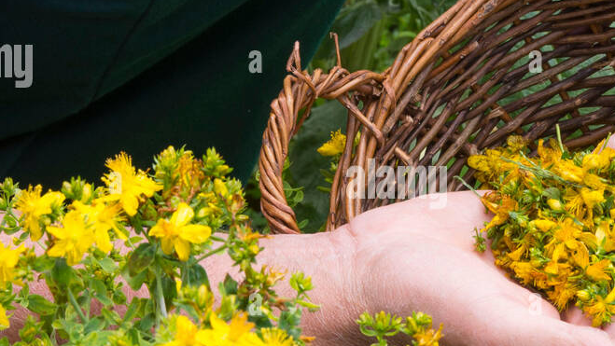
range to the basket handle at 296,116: 70.1 cm.
